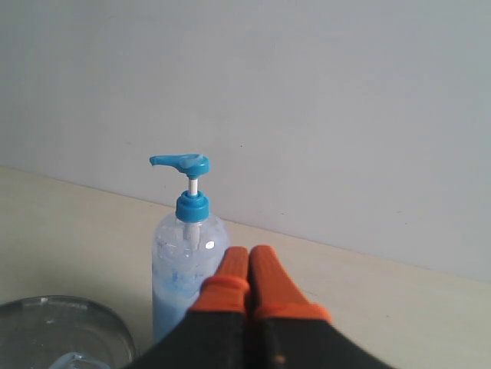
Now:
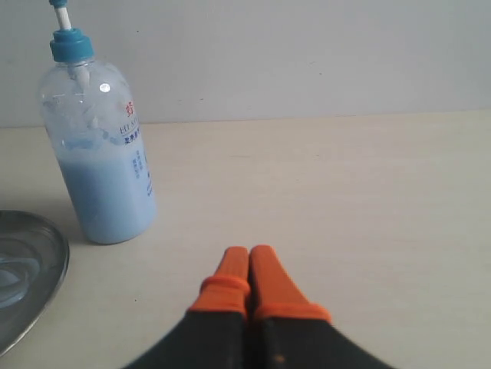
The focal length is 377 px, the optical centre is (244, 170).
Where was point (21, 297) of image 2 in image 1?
out of view
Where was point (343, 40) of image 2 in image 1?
[436, 201]
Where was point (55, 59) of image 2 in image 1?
[177, 216]
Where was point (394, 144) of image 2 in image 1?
[470, 325]
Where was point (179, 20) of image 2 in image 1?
[281, 147]
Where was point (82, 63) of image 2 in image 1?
[197, 223]
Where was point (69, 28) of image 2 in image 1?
[195, 193]
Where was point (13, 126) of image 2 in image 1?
[114, 192]
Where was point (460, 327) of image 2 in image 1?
out of view
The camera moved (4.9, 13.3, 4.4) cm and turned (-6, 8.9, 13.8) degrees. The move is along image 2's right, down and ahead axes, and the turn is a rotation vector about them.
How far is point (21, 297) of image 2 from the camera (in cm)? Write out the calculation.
Match in image 1: out of view, so can't triangulate
Depth: about 36.9 cm
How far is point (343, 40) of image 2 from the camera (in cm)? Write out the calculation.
Match in image 1: (436, 201)
Lens distortion: small
With the camera's turn undone = (436, 201) rotated by (6, -8.9, -13.8) degrees = (365, 124)
Shift in y = 124 - 40 = 84 px
Pixels from centre = 124 - 170 = -46 px
Depth = (focal length * move down - pixels from centre * move ahead) / shift = (377 * 13.3 - (-46) * 4.4) / 84 = (5014.1 - (-202.4)) / 84 = 5216.5 / 84 = 62.1 cm
